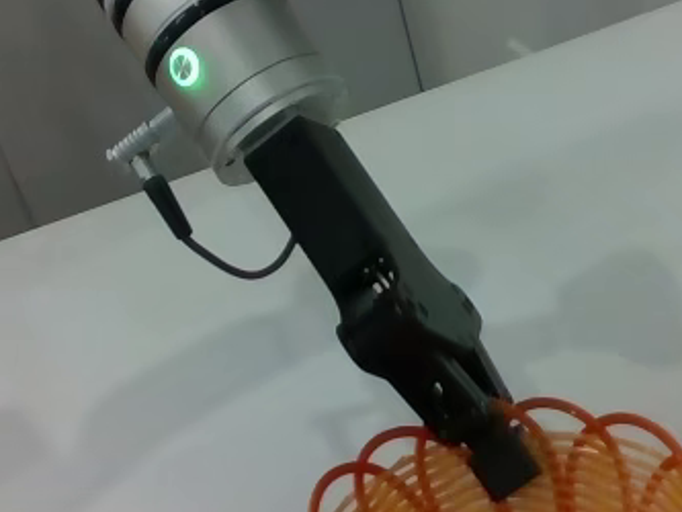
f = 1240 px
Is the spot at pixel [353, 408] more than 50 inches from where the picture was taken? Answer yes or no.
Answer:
No
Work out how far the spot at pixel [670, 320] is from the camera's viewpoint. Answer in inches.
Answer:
Roughly 20.7 inches from the viewpoint.
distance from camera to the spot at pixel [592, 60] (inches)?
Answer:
31.3 inches.
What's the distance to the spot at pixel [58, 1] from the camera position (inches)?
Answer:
76.8 inches.
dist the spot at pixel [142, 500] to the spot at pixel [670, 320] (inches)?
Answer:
~9.2 inches
